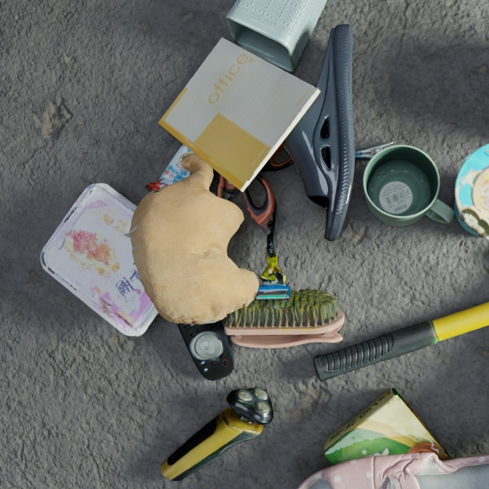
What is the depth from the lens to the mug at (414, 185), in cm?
73.3
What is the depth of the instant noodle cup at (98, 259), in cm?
80.9
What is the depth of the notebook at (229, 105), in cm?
76.8
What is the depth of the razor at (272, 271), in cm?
78.2
